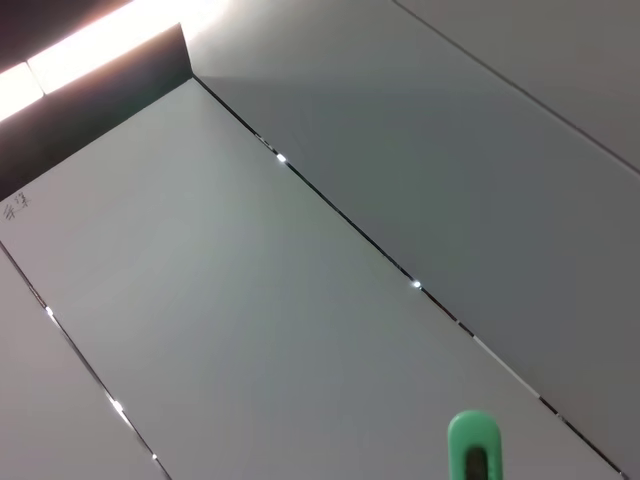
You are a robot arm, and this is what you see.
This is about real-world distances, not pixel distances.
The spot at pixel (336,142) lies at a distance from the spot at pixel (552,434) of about 17.6 inches.
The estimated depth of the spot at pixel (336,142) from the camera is 30.3 inches.
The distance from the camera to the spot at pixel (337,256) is 34.4 inches.
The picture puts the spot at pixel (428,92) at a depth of 22.2 inches.
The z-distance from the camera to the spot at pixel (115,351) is 32.2 inches.
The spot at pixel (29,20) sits 101.5 inches from the camera.
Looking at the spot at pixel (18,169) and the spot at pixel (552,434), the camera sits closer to the spot at pixel (552,434).
